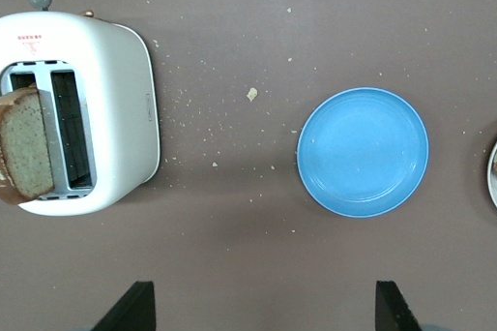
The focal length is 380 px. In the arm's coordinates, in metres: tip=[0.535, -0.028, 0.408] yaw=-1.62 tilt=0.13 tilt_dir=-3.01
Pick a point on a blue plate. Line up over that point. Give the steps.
Blue plate: pixel (363, 143)
Going straight down, the gripper lands at: (276, 130)
Gap right in the picture: about 0.132 m
Gap up in the picture: about -0.025 m
Picture right, in the arm's axes = (cos(yaw), sin(yaw)) = (cos(-1.62), sin(-1.62)) = (-0.049, -0.999)
Picture up, in the arm's axes = (-sin(yaw), cos(yaw)) = (0.999, -0.049)
Move = gap right * picture right + gap up * picture up = 0.132 * (-0.049, -0.999) + (-0.025) * (0.999, -0.049) = (-0.031, -0.131) m
Goal = tip + move = (0.535, -0.028) + (-0.031, -0.131) = (0.504, -0.159) m
Length of the move = sqrt((-0.031)^2 + (-0.131)^2) = 0.135 m
Lined up to begin with (within 0.02 m)? 0.135 >= 0.02, so no
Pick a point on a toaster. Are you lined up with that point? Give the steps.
Toaster: pixel (88, 65)
Going straight down, the gripper lands at: (276, 130)
Gap right in the picture: about -0.194 m
Gap up in the picture: about 0.102 m
Picture right, in the arm's axes = (cos(yaw), sin(yaw)) = (cos(-1.62), sin(-1.62)) = (-0.049, -0.999)
Picture up, in the arm's axes = (-sin(yaw), cos(yaw)) = (0.999, -0.049)
Move = gap right * picture right + gap up * picture up = -0.194 * (-0.049, -0.999) + 0.102 * (0.999, -0.049) = (0.111, 0.189) m
Goal = tip + move = (0.535, -0.028) + (0.111, 0.189) = (0.646, 0.161) m
Length of the move = sqrt(0.111^2 + 0.189^2) = 0.219 m
Lined up (within 0.02 m)? 0.219 >= 0.02, so no
